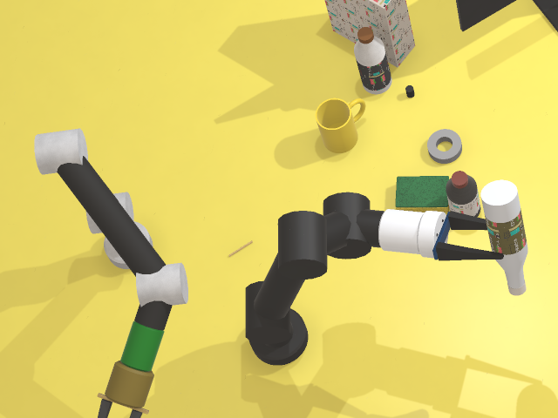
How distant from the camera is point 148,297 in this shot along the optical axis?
10.321 feet

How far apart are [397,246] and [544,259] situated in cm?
41.8

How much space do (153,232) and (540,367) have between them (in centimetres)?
79.8

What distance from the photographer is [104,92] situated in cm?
382.2

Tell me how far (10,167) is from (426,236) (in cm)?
101.0

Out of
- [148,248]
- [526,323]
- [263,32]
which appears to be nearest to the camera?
[148,248]

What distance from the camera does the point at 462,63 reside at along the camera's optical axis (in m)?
3.710

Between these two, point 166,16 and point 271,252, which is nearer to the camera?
point 271,252

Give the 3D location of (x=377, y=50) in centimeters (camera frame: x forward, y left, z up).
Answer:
(359.3, -18.8, 30.1)

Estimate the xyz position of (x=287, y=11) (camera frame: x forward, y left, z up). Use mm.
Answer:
(3833, -17, 401)

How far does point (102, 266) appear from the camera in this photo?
364.7 centimetres

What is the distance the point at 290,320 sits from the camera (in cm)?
349.0

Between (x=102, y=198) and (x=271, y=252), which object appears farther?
(x=271, y=252)

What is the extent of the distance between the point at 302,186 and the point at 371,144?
157 mm

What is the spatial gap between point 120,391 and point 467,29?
1.093 m

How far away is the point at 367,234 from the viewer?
126.55 inches

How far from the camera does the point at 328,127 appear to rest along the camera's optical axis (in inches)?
145.31

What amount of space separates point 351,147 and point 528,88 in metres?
0.362

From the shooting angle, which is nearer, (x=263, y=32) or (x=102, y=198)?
(x=102, y=198)

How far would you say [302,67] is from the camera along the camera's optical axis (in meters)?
3.768

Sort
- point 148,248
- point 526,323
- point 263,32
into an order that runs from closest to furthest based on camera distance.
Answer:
point 148,248
point 526,323
point 263,32

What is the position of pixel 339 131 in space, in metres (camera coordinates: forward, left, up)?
(3.590, -0.115, 0.148)

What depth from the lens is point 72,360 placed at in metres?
3.569
